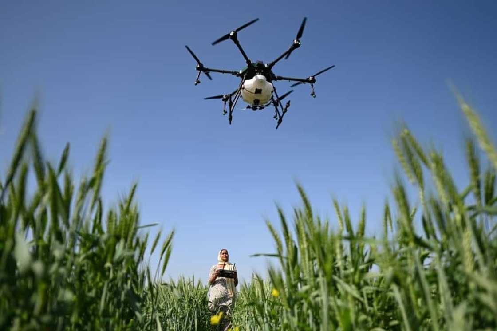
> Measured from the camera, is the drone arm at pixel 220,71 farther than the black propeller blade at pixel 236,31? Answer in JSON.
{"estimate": true}
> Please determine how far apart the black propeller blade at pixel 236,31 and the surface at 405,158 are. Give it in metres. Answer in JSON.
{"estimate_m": 2.932}
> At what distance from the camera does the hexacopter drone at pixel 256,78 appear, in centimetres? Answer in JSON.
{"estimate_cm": 400.5}
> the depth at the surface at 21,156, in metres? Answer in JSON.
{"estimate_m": 1.136}
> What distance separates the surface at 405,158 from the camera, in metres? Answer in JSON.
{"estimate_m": 1.160}
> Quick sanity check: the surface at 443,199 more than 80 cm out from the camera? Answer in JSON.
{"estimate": true}
